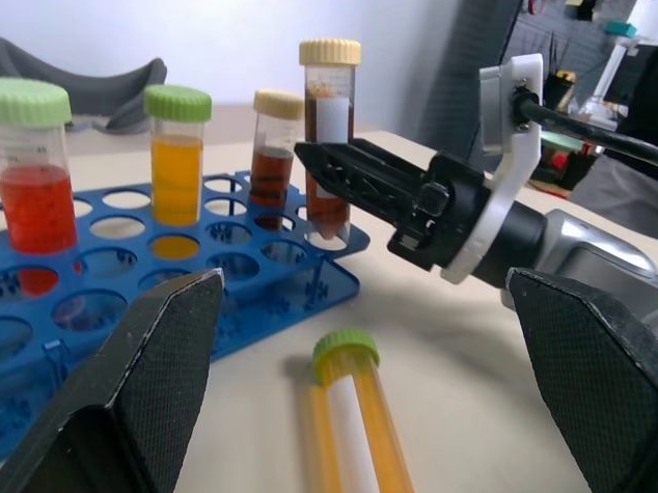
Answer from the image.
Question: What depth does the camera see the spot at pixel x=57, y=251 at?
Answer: 212 millimetres.

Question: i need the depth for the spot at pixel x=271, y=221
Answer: 301 millimetres.

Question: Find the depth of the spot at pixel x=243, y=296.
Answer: 263 millimetres.

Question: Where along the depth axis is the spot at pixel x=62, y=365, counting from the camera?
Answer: 160 millimetres.

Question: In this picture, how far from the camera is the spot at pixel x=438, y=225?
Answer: 228 millimetres.

